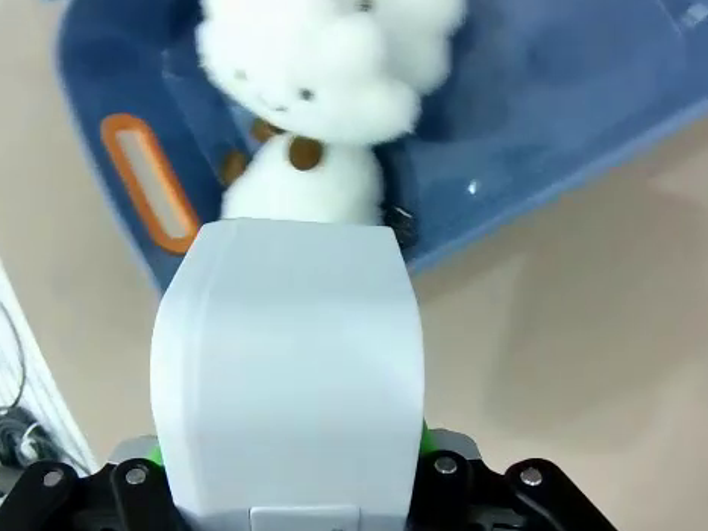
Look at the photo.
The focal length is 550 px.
how much behind point <658, 143> is point <560, 381>
Report lengths in centimetres. Return JSON.
=> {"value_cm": 3.7}
which is deeper point <196, 407> or point <502, 329>
Return JSON.
=> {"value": "point <502, 329>"}
Looking at this photo, what's the depth of point <213, 440> (centimetres)? Return JSON.
=> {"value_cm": 8.5}
what depth is point <100, 316> at
Report lengths in centimetres. Return JSON.
=> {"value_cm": 38.0}
Looking at this photo, what's the depth of point <485, 82> (centimetres)? Return JSON.
=> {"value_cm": 26.4}
how far is it point <213, 440> to point <100, 316>
Report lengths in centimetres. Return JSON.
=> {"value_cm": 33.8}
Please estimate how far point <196, 407> lies from point <485, 82>. Report lengths in centimetres. Return JSON.
=> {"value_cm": 23.3}
